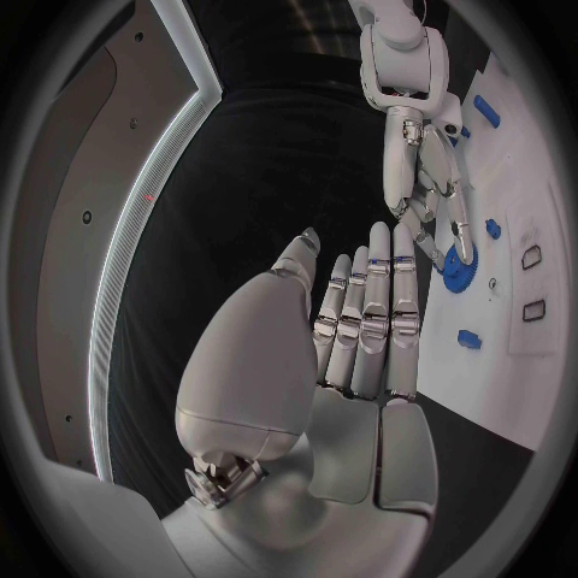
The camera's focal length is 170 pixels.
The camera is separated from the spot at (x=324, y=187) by 60.5 cm.
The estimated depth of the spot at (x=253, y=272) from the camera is 59.4 cm.
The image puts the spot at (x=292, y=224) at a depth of 59.4 cm.
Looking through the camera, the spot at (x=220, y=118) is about 91.5 cm away.
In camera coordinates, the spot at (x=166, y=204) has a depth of 84.3 cm.
